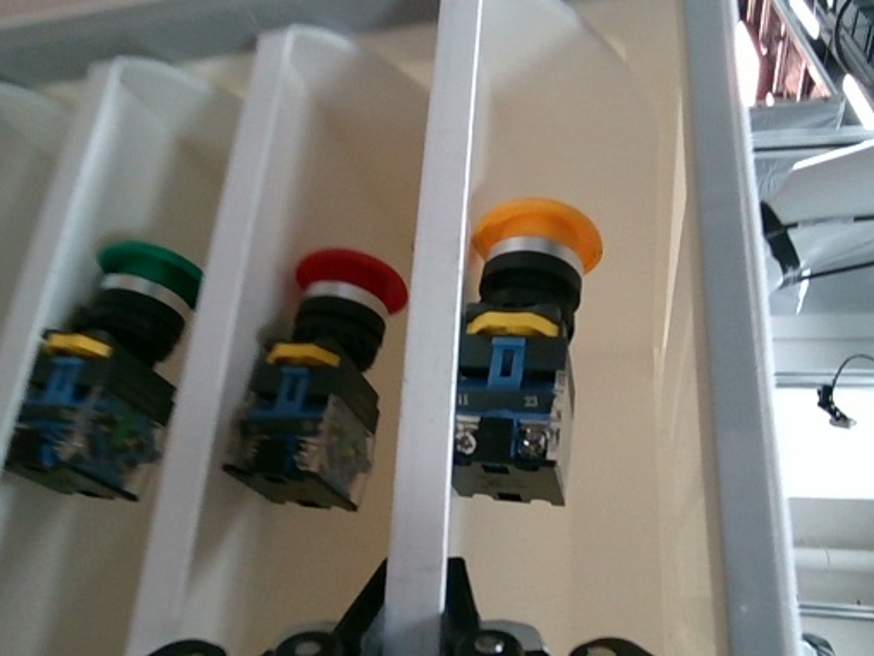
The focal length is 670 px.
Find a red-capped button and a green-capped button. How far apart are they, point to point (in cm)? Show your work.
Red-capped button: at (321, 388), depth ≈ 18.6 cm
Green-capped button: at (107, 375), depth ≈ 19.0 cm
Gap in the image plane ≈ 6.3 cm
Depth gap = 19.0 - 18.6 = 0.4 cm
Straight-line distance = √(gap in the image plane² + depth gap²) = √(6.3² + 0.4²) = 6.3 cm
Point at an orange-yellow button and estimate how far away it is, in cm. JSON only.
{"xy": [521, 368], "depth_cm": 16.8}
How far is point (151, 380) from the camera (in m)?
0.205
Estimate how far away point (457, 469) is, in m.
0.165
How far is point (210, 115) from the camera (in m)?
0.247
